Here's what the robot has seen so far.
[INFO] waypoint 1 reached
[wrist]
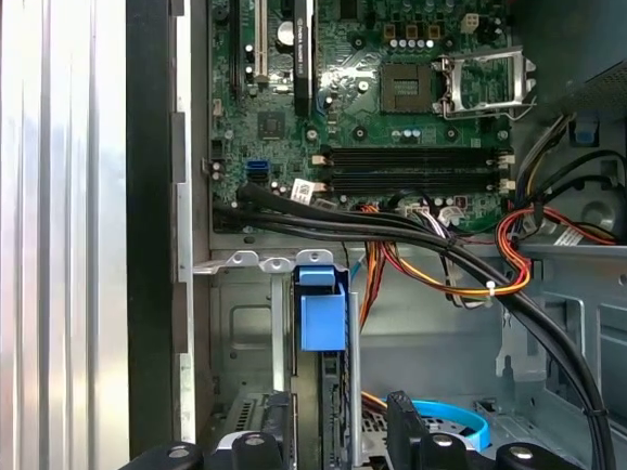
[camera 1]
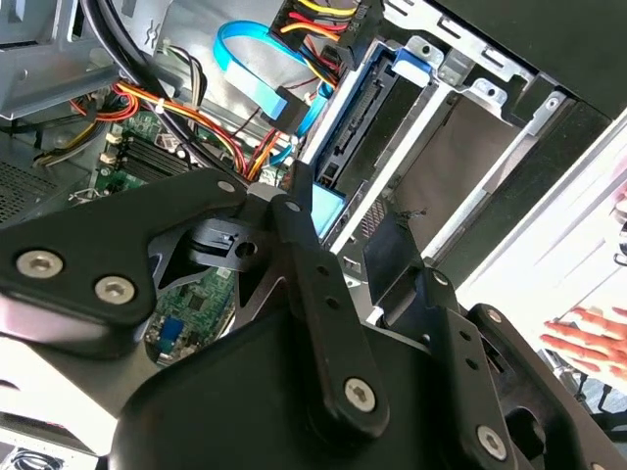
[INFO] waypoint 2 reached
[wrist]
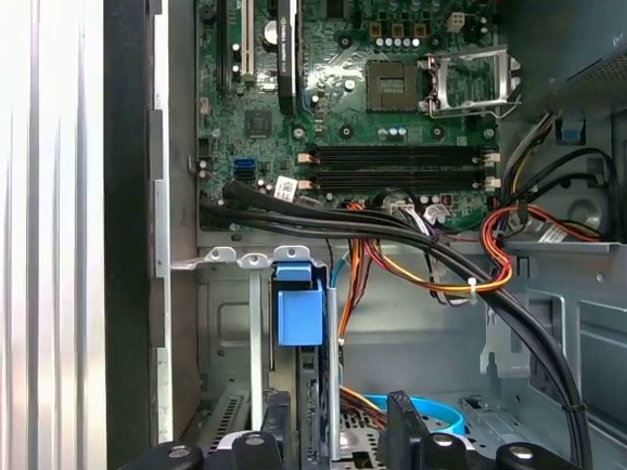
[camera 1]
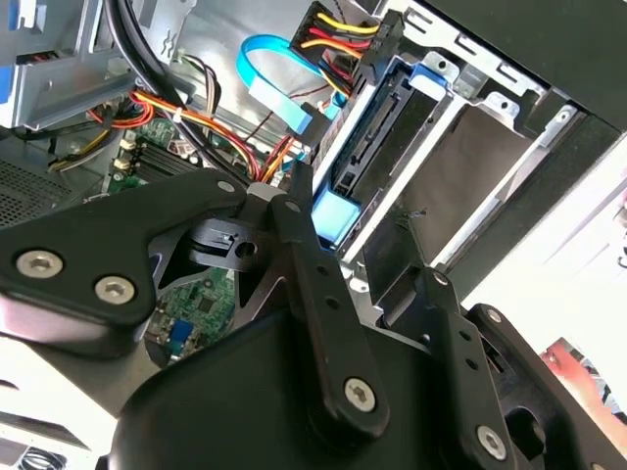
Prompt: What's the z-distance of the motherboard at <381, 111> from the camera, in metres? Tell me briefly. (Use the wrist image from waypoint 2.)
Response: Around 0.350 metres.

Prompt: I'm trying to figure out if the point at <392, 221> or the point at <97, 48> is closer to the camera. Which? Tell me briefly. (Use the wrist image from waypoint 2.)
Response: Should be the point at <392, 221>.

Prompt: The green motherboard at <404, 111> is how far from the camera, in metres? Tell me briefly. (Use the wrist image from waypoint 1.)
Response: Somewhere near 0.348 metres.

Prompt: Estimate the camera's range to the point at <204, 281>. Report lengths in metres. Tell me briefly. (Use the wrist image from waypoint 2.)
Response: Close to 0.358 metres.

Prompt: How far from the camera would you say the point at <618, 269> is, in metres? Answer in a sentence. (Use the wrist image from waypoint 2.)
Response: It's 0.221 metres away.

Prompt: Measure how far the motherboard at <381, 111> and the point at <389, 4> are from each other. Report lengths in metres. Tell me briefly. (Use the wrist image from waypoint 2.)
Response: Roughly 0.091 metres in a straight line.

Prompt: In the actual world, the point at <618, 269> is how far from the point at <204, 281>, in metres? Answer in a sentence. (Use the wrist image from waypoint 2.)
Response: I get 0.287 metres.

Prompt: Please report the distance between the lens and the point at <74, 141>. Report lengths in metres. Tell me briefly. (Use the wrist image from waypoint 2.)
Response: Looks like 0.358 metres.

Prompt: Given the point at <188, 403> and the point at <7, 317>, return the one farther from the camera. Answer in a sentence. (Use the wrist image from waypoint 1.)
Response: The more distant is the point at <7, 317>.

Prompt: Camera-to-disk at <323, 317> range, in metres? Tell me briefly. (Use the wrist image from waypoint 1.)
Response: Maybe 0.204 metres.

